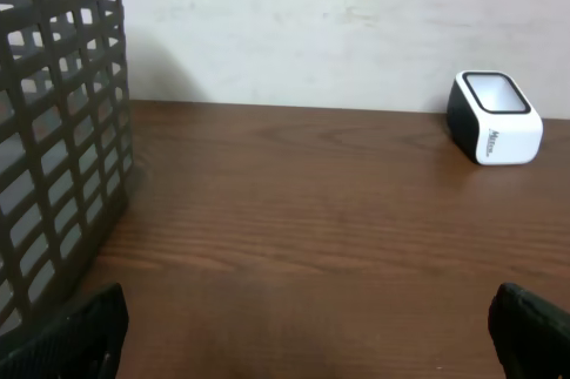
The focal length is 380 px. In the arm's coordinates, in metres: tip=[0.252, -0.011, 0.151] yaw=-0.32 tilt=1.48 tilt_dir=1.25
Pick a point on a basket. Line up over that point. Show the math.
Basket: pixel (9, 133)
Spot straight below the gripper: below the image
Gap right in the image ≈ -0.148 m
Gap up in the image ≈ 0.108 m
Image right, in the arm's axes = (cos(yaw), sin(yaw)) = (cos(-0.32), sin(-0.32)) = (0.949, -0.315)
Image up, in the arm's axes = (-sin(yaw), cos(yaw)) = (0.315, 0.949)
Move = gap right * image right + gap up * image up = -0.148 * (0.949, -0.315) + 0.108 * (0.315, 0.949) = (-0.106, 0.149) m
New position = tip + move = (0.252, -0.011) + (-0.106, 0.149) = (0.146, 0.138) m
Distance to move = sqrt((-0.106)^2 + 0.149^2) = 0.183 m
Lined up before the move (within 0.02 m)? 0.183 >= 0.02, so no
